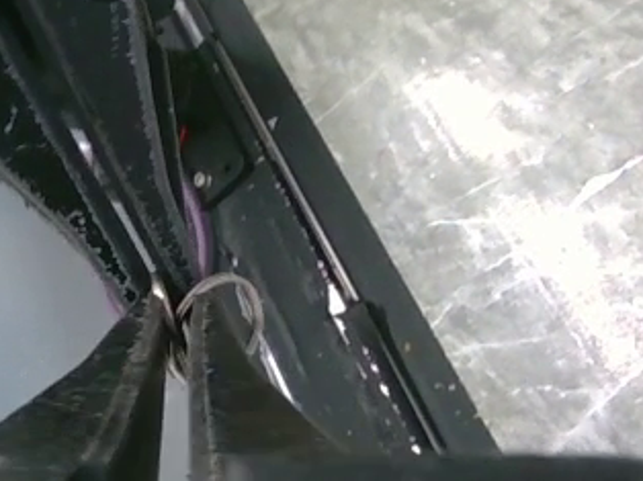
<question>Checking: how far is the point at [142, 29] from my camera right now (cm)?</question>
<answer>About 13.6 cm</answer>
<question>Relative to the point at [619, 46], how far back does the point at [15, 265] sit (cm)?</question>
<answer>About 29.9 cm</answer>
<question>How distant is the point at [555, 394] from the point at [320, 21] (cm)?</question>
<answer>About 27.5 cm</answer>
